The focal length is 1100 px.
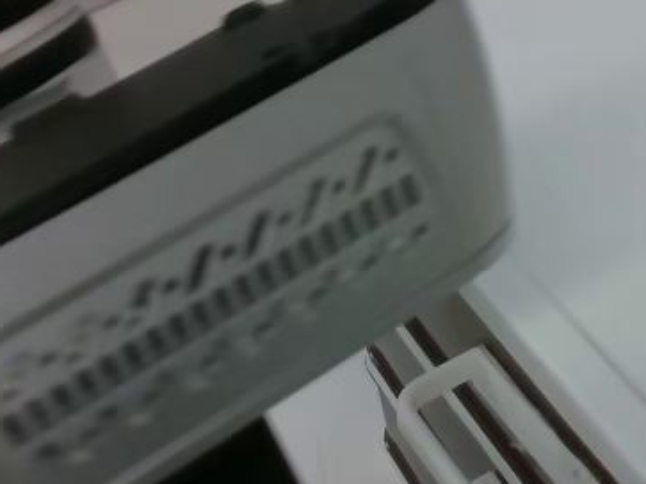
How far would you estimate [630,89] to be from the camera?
0.339 metres

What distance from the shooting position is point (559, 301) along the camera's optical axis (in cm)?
29.4

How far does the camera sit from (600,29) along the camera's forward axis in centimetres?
35.8

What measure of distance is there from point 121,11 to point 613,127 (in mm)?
577

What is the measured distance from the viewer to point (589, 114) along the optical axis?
0.336 m

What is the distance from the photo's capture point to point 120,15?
83.6 centimetres

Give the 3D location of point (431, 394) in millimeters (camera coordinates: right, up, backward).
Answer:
(35, -49, -353)

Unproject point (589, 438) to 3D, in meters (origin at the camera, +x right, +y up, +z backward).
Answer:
(0.066, -0.049, -0.275)

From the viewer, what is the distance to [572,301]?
294 millimetres

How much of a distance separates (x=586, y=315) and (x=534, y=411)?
0.042 meters

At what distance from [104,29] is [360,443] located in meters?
0.405

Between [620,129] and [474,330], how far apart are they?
74 mm

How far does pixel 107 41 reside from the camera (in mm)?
818

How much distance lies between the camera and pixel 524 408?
323 millimetres

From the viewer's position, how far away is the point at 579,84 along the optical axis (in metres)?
0.344

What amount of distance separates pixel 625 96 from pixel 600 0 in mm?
45

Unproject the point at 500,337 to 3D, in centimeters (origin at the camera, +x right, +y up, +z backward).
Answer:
(4.8, -2.6, -30.0)

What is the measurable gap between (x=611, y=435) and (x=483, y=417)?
86mm
